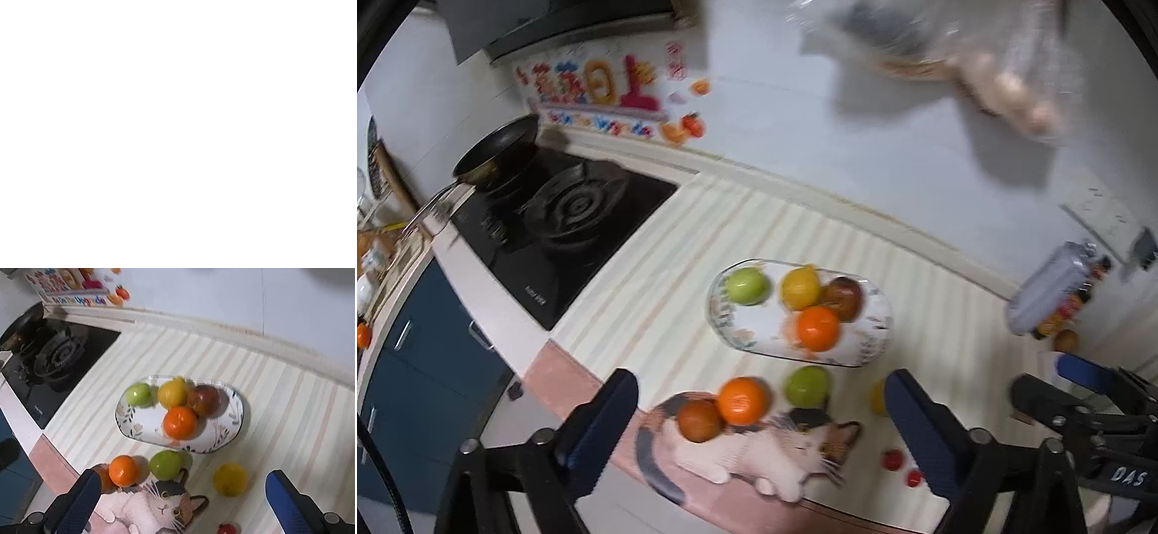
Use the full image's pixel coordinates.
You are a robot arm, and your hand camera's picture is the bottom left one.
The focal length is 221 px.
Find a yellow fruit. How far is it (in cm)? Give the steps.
Location: (230, 479)
Edges: (212, 479), (248, 479)
Size in the image = 248 - 212 = 36 px
True size ≈ 5.8 cm
Depth = focal length × true size / size in the image = 221 × 5.8 / 36 = 35.6 cm
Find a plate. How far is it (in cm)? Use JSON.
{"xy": [229, 435], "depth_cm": 40.1}
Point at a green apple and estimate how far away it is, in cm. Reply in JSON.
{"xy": [139, 394], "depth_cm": 45.4}
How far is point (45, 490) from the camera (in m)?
1.341
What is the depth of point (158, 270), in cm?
45.5
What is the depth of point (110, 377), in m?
0.584
